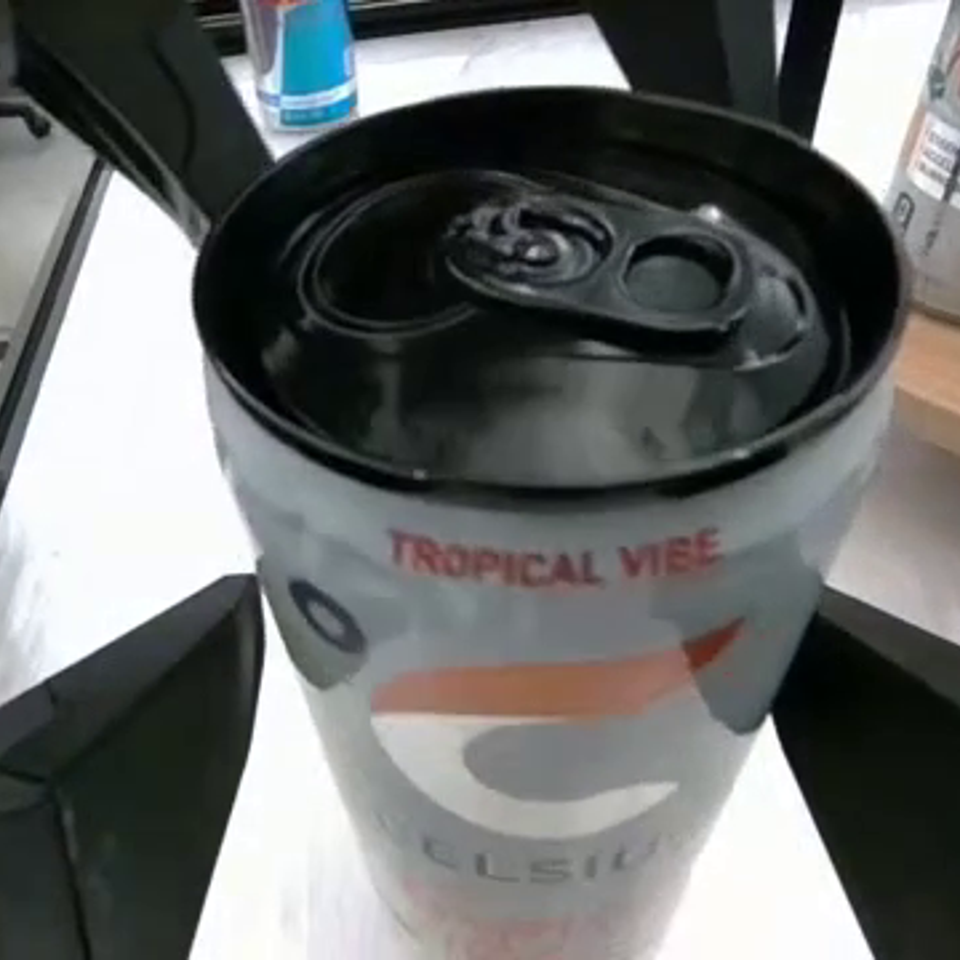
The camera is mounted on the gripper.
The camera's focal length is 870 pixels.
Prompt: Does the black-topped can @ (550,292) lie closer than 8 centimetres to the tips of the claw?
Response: Yes

